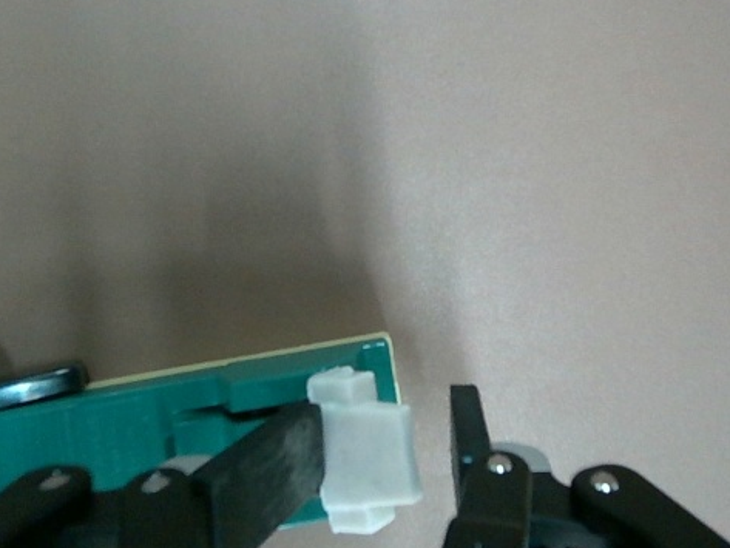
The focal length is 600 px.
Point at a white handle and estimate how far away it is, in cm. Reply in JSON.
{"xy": [371, 468], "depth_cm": 14.5}
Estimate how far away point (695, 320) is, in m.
0.224
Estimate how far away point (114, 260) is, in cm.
20.2
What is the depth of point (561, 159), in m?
0.223
